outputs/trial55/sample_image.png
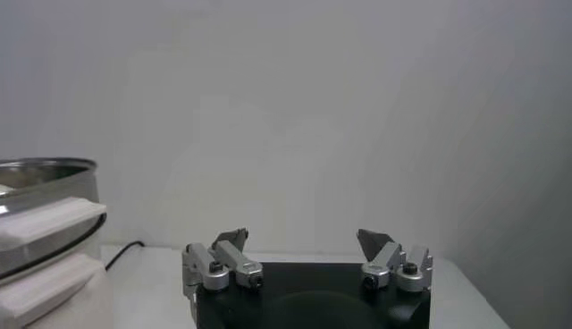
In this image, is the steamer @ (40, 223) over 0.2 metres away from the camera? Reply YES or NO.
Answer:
YES
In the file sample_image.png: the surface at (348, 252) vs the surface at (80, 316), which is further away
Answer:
the surface at (348, 252)
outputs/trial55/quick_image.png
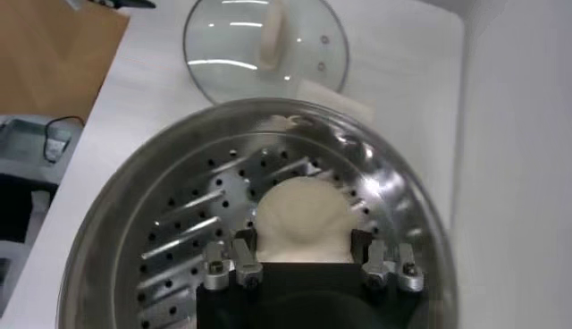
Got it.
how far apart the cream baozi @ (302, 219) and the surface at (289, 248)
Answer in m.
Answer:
0.023 metres
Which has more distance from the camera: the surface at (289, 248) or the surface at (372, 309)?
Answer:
the surface at (289, 248)
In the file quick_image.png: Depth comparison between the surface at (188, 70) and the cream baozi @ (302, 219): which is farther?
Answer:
the surface at (188, 70)
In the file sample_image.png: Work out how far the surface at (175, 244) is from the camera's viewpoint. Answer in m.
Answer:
0.624 metres
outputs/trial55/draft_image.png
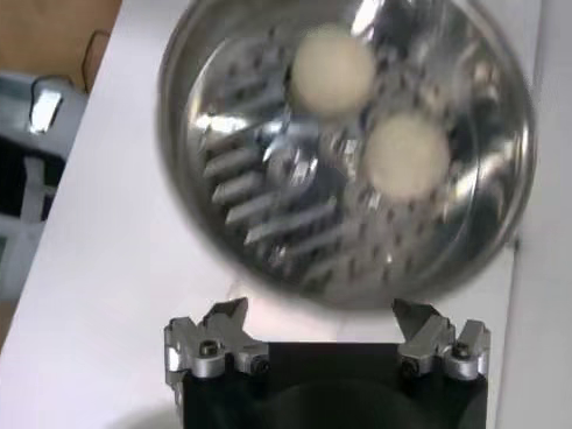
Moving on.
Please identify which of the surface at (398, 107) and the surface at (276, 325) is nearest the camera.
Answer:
the surface at (398, 107)
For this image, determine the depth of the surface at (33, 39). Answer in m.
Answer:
1.206 metres
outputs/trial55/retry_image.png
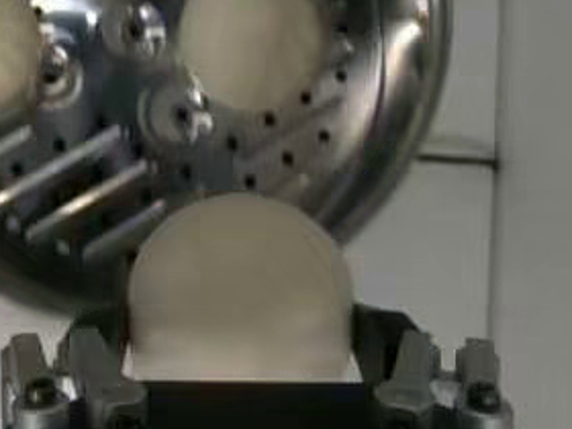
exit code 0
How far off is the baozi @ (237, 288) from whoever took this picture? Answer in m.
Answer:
0.223 metres
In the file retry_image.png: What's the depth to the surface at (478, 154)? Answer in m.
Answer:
0.557 metres
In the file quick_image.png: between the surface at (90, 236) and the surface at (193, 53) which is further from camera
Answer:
the surface at (193, 53)
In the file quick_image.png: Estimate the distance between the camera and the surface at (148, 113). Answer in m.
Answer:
0.440 metres
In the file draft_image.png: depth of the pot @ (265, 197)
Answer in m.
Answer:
0.344 metres
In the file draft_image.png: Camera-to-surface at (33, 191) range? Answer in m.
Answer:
0.916 metres
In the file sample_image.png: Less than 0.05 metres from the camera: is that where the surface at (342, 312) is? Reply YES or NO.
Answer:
NO
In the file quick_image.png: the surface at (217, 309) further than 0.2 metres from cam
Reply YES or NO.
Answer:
NO
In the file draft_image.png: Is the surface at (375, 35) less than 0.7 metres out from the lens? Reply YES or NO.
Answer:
YES
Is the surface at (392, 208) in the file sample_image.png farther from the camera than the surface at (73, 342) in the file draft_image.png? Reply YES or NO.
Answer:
YES
